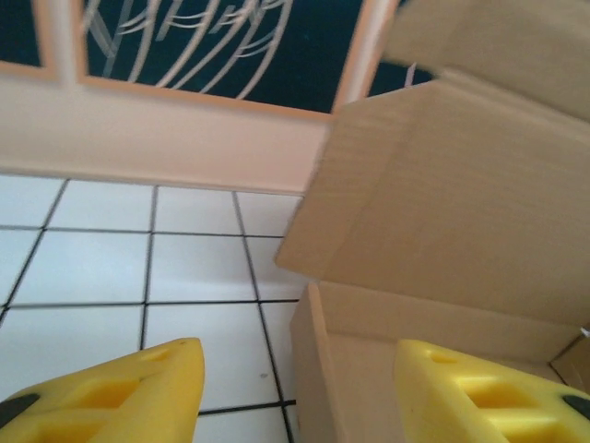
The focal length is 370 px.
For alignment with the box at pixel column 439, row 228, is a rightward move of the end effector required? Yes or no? Yes
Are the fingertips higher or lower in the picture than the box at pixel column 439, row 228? Lower
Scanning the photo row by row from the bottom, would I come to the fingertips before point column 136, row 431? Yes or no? No
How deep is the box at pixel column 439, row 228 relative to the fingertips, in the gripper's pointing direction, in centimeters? 15.1
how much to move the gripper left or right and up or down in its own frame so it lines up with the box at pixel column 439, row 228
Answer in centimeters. right 9.7; down 4.0
